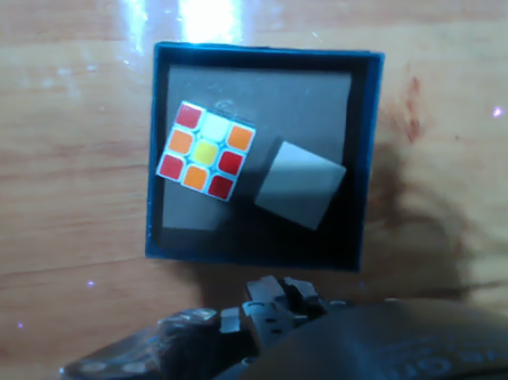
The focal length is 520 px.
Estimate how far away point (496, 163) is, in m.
0.412
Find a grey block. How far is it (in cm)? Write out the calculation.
Location: (301, 182)
Edge pixels: (285, 217), (314, 154)
Apparent size = sqrt((314 - 285)^2 + (217 - 154)^2) = 69 px
Physical size: about 4.9 cm
Distance = focal length * physical size / apparent size = 520 * 4.9 / 69 = 36.9 cm
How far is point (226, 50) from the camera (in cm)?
33.7
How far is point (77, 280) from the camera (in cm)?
44.5
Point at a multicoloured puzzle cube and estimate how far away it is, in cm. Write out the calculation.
Location: (210, 140)
Edge pixels: (168, 137), (242, 166)
Apparent size = sqrt((242 - 168)^2 + (166 - 137)^2) = 79 px
Physical size: about 5.5 cm
Distance = focal length * physical size / apparent size = 520 * 5.5 / 79 = 36.2 cm
